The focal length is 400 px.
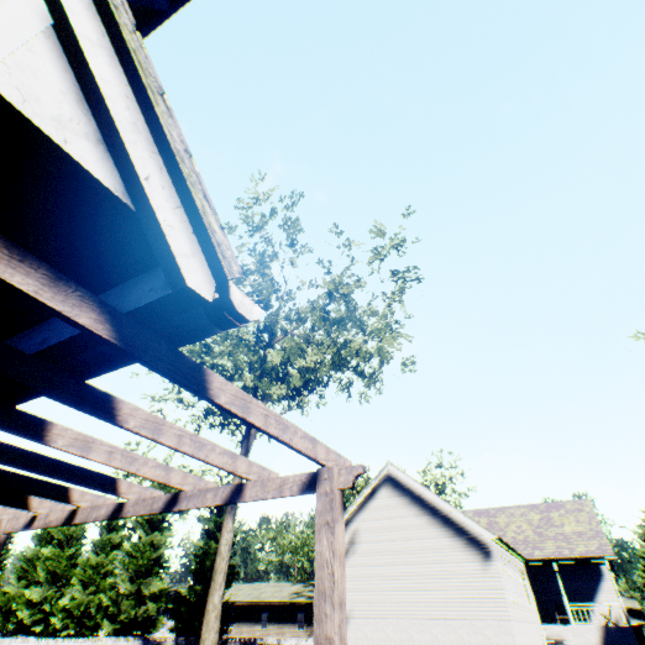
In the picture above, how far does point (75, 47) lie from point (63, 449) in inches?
107

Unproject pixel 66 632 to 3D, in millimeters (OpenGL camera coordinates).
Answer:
(-20980, -24955, -33651)

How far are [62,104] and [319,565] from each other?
3131mm

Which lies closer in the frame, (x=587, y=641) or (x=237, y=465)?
(x=237, y=465)

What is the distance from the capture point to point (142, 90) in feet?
5.89

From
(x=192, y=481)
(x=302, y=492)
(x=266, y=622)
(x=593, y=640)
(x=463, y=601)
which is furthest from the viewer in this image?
(x=266, y=622)

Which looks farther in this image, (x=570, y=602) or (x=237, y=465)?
(x=570, y=602)

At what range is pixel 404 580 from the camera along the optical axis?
75.8 feet

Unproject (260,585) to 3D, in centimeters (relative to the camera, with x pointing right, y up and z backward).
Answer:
(-858, -3483, -5564)

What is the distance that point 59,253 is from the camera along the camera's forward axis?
1999 millimetres

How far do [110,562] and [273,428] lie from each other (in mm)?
45245

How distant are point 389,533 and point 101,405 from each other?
84.2 ft

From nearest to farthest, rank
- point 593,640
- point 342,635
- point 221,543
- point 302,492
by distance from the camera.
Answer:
point 342,635
point 302,492
point 221,543
point 593,640

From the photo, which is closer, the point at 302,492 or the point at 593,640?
the point at 302,492

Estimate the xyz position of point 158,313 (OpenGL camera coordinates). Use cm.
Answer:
(-84, 6, -199)

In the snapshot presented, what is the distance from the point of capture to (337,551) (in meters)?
2.96

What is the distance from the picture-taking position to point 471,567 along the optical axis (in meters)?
21.9

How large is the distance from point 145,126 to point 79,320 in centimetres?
97

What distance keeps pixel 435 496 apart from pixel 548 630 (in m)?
12.4

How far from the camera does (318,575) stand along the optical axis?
2.90 meters

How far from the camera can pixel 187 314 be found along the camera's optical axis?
2049mm

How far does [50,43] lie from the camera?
5.21ft

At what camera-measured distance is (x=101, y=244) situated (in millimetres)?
1943
